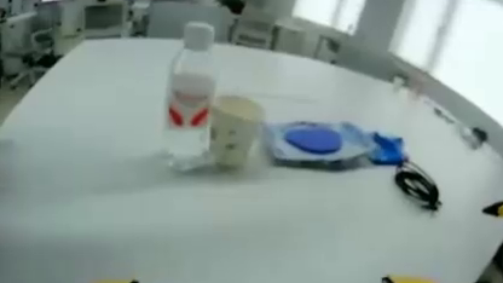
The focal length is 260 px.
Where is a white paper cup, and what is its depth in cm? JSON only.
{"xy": [236, 116], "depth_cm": 29.7}
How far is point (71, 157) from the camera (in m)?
0.284
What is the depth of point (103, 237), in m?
0.215
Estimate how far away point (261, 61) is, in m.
0.907
